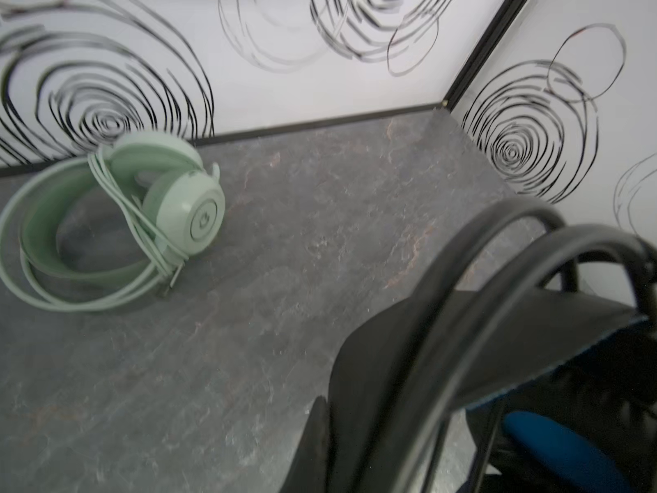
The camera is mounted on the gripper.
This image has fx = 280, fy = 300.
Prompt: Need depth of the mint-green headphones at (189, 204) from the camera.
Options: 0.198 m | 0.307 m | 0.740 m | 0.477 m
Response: 0.307 m

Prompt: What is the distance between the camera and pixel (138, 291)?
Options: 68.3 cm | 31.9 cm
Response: 31.9 cm

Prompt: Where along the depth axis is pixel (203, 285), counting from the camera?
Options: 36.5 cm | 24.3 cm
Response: 36.5 cm

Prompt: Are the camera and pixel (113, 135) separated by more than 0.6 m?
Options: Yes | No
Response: No

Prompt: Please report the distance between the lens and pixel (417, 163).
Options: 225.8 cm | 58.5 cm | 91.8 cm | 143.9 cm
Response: 58.5 cm

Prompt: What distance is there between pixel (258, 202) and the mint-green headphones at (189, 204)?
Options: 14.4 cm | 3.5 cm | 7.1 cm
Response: 14.4 cm

